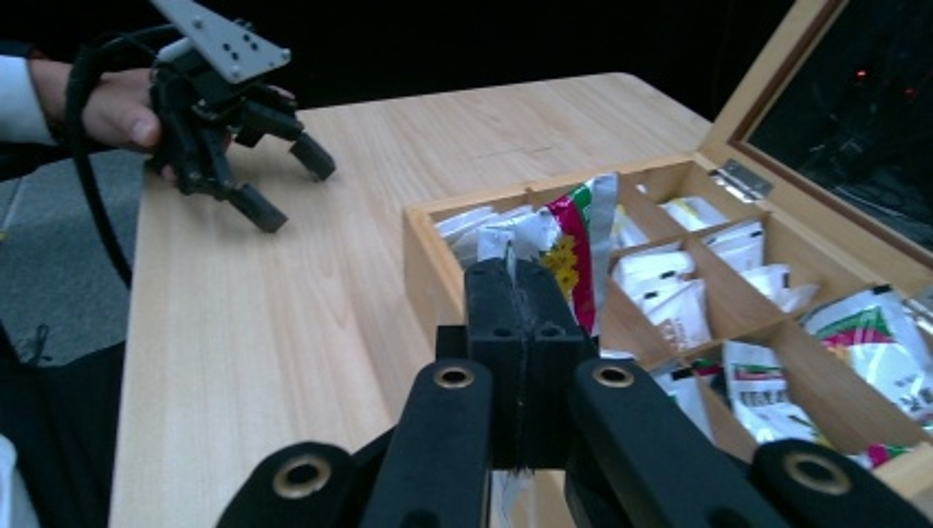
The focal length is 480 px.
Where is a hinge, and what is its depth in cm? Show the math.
Position in the image: (733, 174)
Opposite edges: (720, 167), (764, 197)
Size in pixels = √((764 - 720)² + (197 - 167)²) = 53 px
Actual size ≈ 3.6 cm
Distance = focal length · actual size / size in pixels = 480 · 3.6 / 53 = 32.6 cm
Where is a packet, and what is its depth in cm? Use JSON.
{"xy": [863, 326], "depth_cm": 24.8}
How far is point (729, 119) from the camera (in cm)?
33.9
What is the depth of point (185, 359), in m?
0.284
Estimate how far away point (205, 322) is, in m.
0.305
